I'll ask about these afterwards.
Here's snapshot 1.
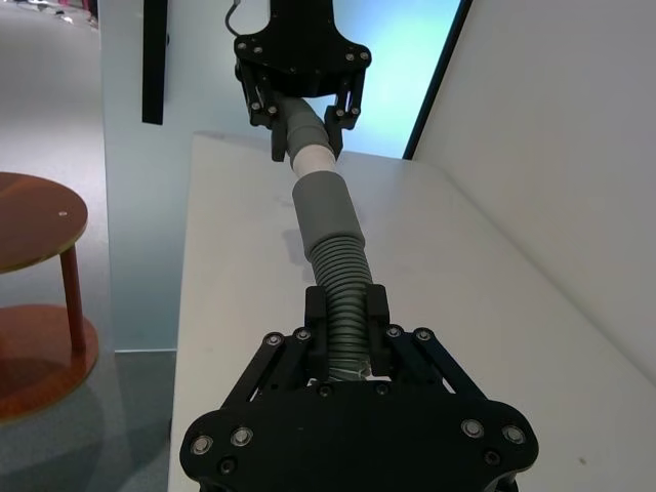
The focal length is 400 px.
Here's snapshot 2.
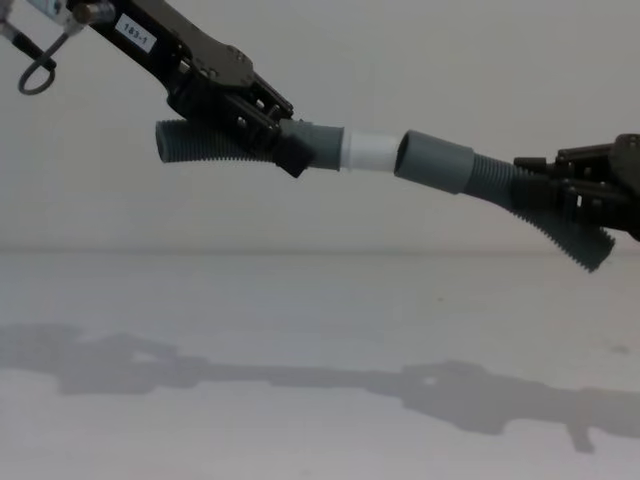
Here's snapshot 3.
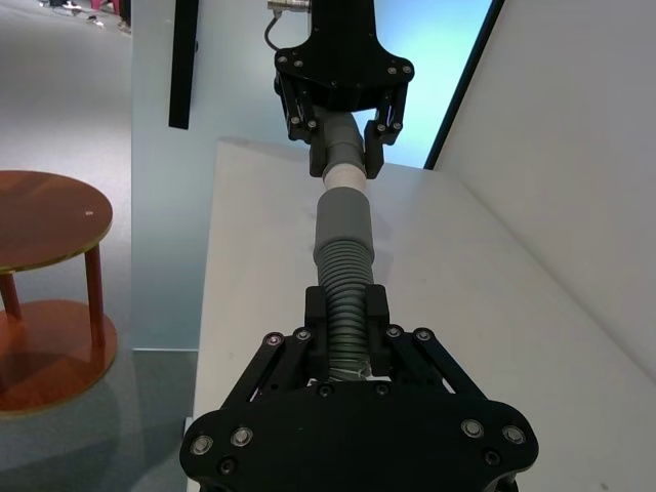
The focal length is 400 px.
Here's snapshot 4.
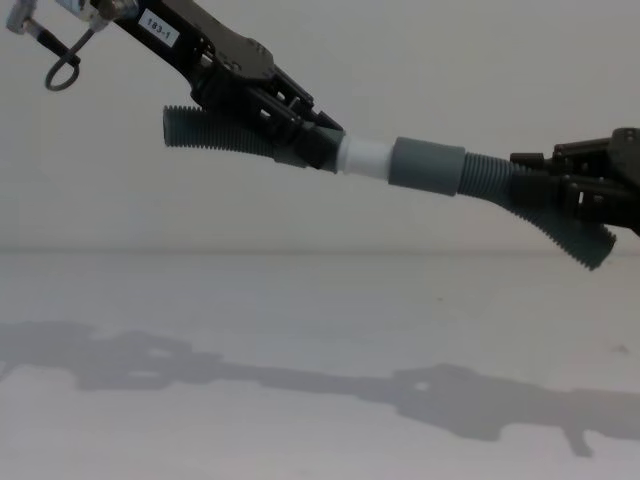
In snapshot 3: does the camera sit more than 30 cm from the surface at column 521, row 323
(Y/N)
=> Y
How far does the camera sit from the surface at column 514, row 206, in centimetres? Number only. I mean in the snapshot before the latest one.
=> 64.6
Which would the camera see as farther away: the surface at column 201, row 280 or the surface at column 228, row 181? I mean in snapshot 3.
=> surface at column 201, row 280
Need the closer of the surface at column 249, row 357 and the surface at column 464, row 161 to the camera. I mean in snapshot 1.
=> surface at column 249, row 357
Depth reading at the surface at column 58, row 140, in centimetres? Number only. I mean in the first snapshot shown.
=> 202.9
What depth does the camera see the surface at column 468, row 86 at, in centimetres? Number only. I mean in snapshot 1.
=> 74.2
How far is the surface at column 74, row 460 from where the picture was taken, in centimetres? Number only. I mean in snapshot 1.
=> 89.4
